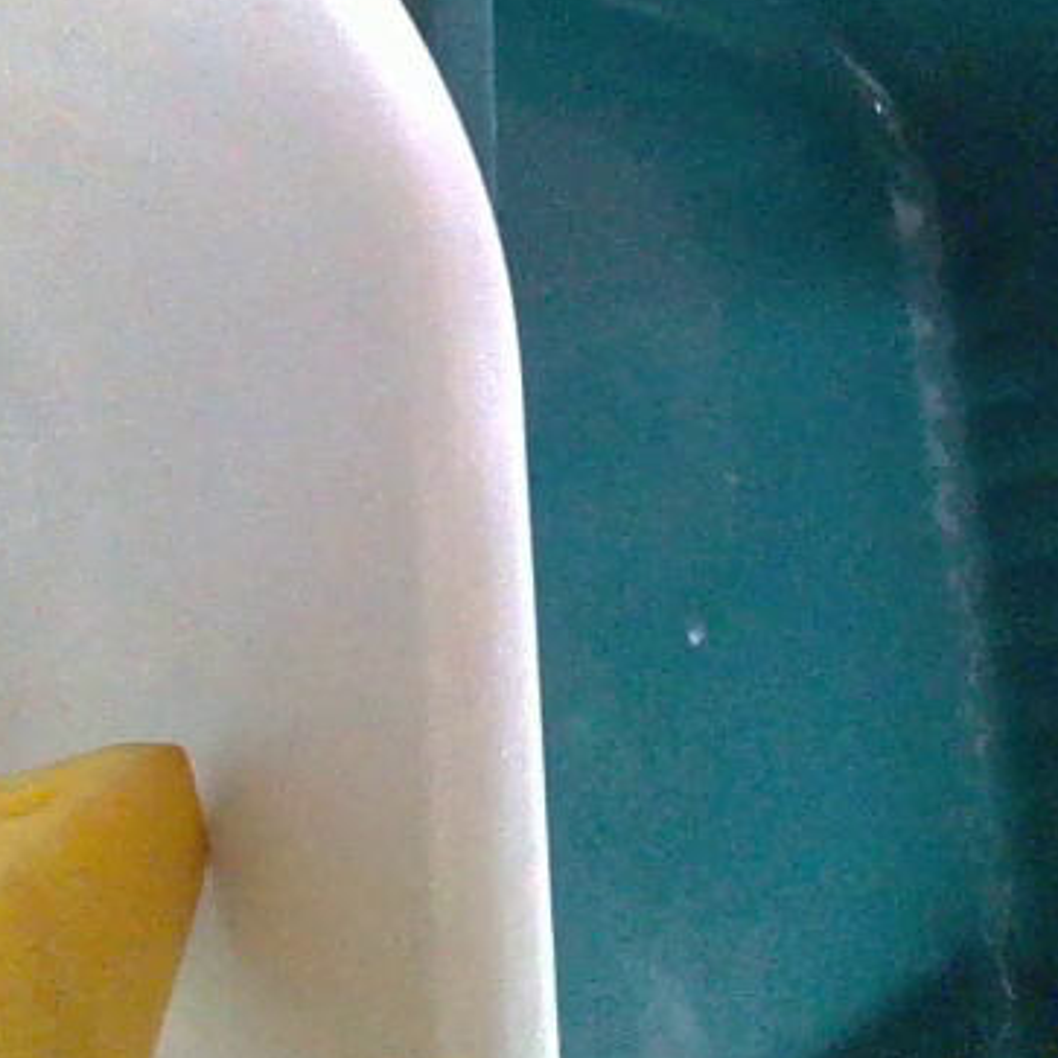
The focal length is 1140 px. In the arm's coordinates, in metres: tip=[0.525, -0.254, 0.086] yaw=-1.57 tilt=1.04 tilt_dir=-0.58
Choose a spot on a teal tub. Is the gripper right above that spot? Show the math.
Teal tub: pixel (826, 53)
Where the gripper would land: (363, 792)
Offset right in the picture ~ 0.077 m
Offset up in the picture ~ 0.132 m
Picture right, in the arm's axes = (cos(yaw), sin(yaw)) = (cos(-1.57), sin(-1.57)) = (0.001, -1.000)
Picture up, in the arm's axes = (-sin(yaw), cos(yaw)) = (1.000, 0.001)
Move = offset right * picture right + offset up * picture up = 0.077 * (0.001, -1.000) + 0.132 * (1.000, 0.001) = (0.132, -0.077) m
Target = tip + move = (0.525, -0.254) + (0.132, -0.077) = (0.657, -0.331) m
Distance to move = sqrt(0.132**2 + (-0.077)**2) = 0.153 m
Lined up (within 0.02 m)? 0.153 >= 0.02, so no
